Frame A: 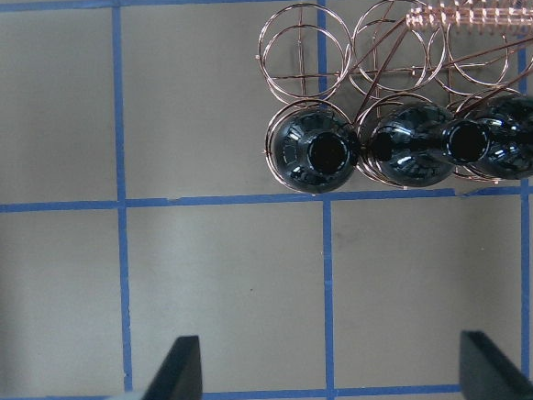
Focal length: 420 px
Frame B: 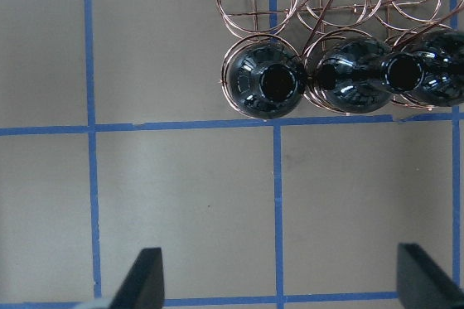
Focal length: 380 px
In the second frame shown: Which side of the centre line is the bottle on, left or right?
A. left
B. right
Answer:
B.
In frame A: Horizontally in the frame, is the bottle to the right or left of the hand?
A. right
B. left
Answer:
A.
